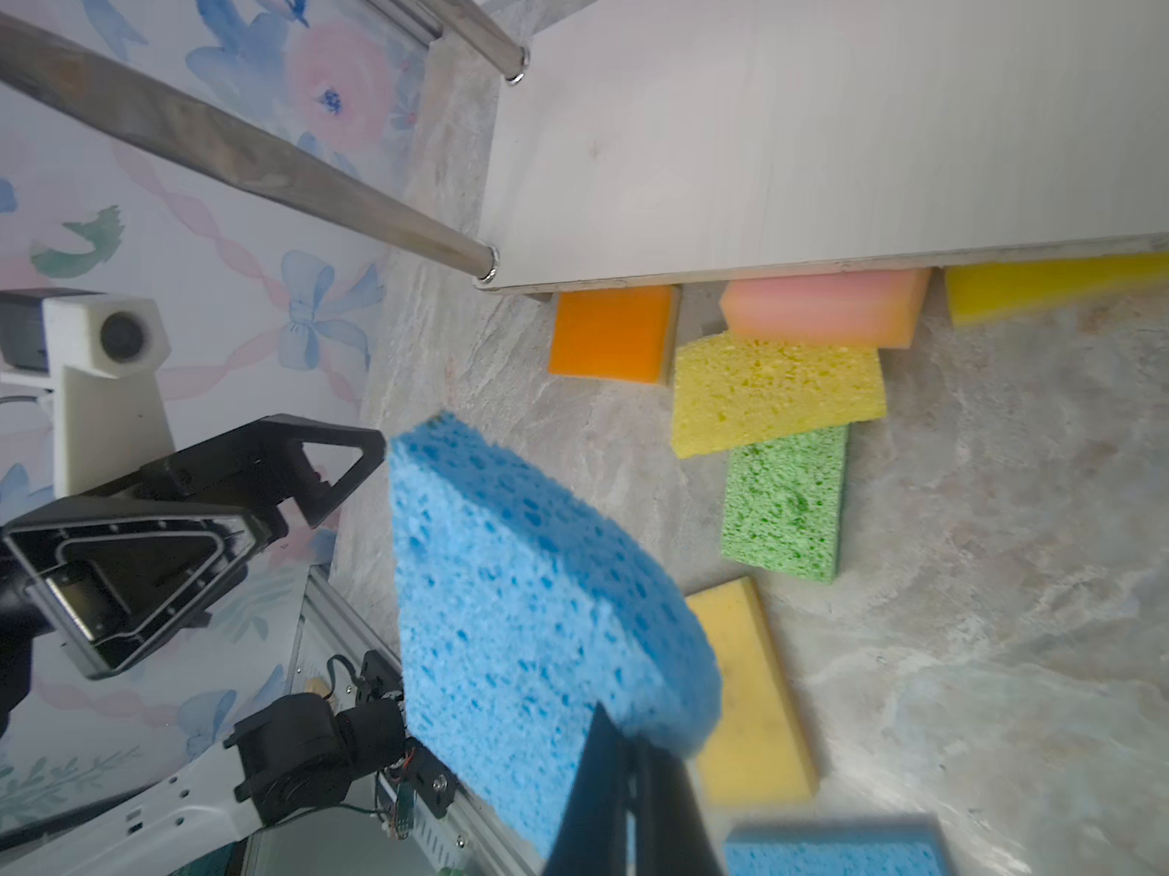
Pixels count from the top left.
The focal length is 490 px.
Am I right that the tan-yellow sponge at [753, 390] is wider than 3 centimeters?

Yes.

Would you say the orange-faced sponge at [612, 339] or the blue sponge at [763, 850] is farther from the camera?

Of the orange-faced sponge at [612, 339] and the blue sponge at [763, 850], the one farther from the camera is the orange-faced sponge.

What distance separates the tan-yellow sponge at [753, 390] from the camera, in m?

The camera is separated from the tan-yellow sponge at [753, 390] by 0.287 meters.

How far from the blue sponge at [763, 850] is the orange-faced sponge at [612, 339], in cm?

As the crow flies, the orange-faced sponge at [612, 339] to the blue sponge at [763, 850] is 32.8 centimeters.

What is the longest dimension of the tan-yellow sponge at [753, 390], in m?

Physically, the tan-yellow sponge at [753, 390] is about 0.120 meters in length.

